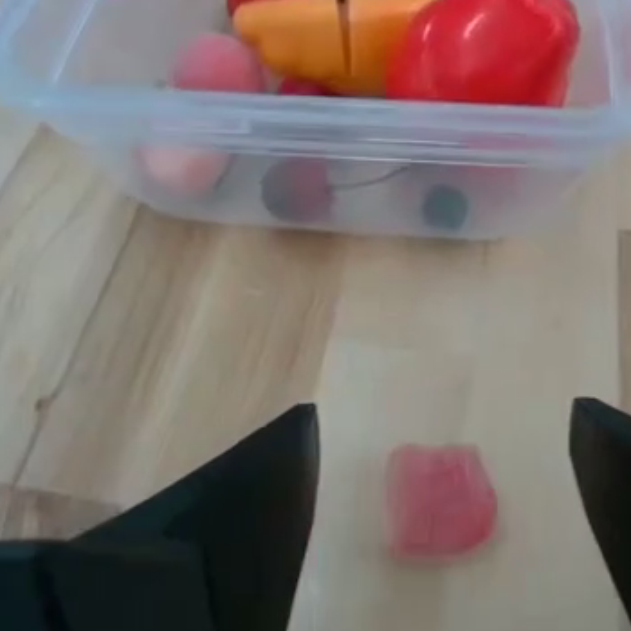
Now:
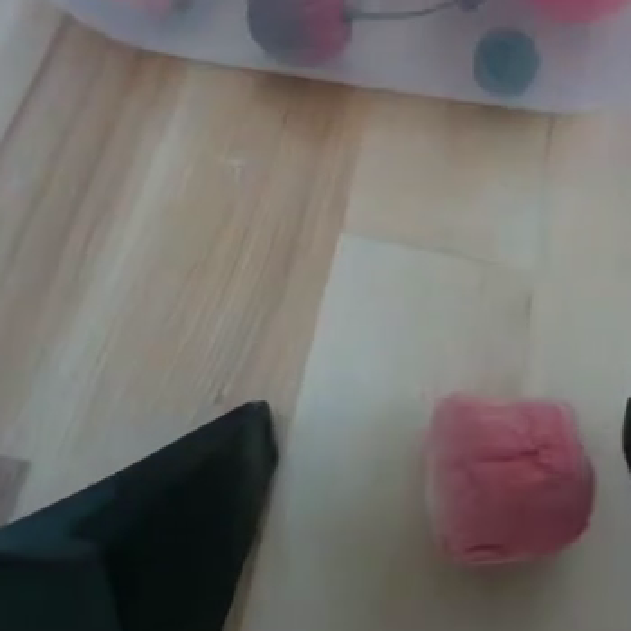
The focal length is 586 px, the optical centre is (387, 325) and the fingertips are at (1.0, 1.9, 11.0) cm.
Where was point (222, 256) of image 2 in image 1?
[247, 360]
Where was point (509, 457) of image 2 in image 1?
[437, 484]
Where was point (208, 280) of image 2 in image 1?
[238, 376]
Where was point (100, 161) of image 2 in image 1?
[165, 298]
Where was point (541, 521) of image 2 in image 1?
[458, 528]
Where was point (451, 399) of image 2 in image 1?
[404, 447]
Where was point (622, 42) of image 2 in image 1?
[526, 187]
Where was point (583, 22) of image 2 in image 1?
[495, 177]
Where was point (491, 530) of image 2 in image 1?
[425, 535]
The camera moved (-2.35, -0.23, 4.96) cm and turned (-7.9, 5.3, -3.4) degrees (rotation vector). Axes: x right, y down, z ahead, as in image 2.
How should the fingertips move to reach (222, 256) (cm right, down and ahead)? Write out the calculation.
Match in image 1: (247, 360)
Lens distortion: small
Corrected for the turn = (247, 360) rotated by (7.9, -5.3, 3.4) degrees = (188, 269)
Parallax in x = 188 - 222 = -34 px
Pixels from centre = 188 - 387 = -199 px
Depth = (focal length * move right - pixels from centre * move ahead) / parallax = (586 * (-2.35) - (-199) * 4.96) / (-34) = (-1377.1 - (-987.04)) / (-34) = -390.06 / (-34) = 11.5 cm
Right of the camera = (x - centre x) * depth / focal length = (222 - 387) * 11.5 / 586 = -3.2 cm
Down from the camera = (y - centre y) * depth / focal length = (256 - 325) * 11.5 / 586 = -1.4 cm
From the fingertips = (right, down, depth) - fingertips = (-3.2, -1.4, 11.5) - (1.0, 1.9, 11.0) = (-4.2, -3.3, 0.5) cm
Would closing now pinch that exact spot? no
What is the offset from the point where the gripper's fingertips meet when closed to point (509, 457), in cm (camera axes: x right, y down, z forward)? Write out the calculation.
Match in image 1: (437, 484)
Lens distortion: small
Corrected for the turn = (437, 484) rotated by (7.9, -5.3, 3.4) degrees = (375, 401)
Parallax in x = 375 - 509 = -134 px
Pixels from centre = 375 - 387 = -12 px
Depth = (focal length * move right - pixels from centre * move ahead) / parallax = (586 * (-2.35) - (-12) * 4.96) / (-134) = (-1377.1 - (-59.52)) / (-134) = -1317.58 / (-134) = 9.8 cm
Right of the camera = (x - centre x) * depth / focal length = (509 - 387) * 9.8 / 586 = 2.0 cm
Down from the camera = (y - centre y) * depth / focal length = (457 - 325) * 9.8 / 586 = 2.2 cm
From the fingertips = (right, down, depth) - fingertips = (2.0, 2.2, 9.8) - (1.0, 1.9, 11.0) = (1.0, 0.3, -1.2) cm
Would closing now pinch that exact spot? yes
